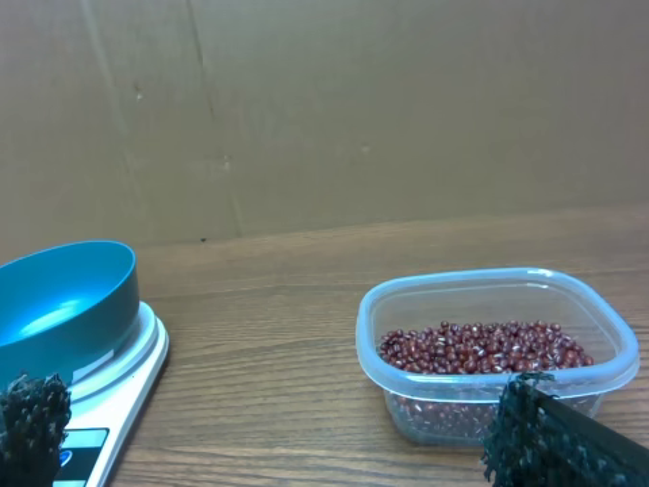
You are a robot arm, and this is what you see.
<question>Moving sideways at a steady speed, the white scale at x=114, y=383 would exit the picture quickest by heading which way, left or right?
(1) left (2) right</question>
<answer>1</answer>
<question>Which image direction, left or right, takes a centred tool toward the white scale at x=114, y=383?
(1) left (2) right</question>
<answer>1</answer>
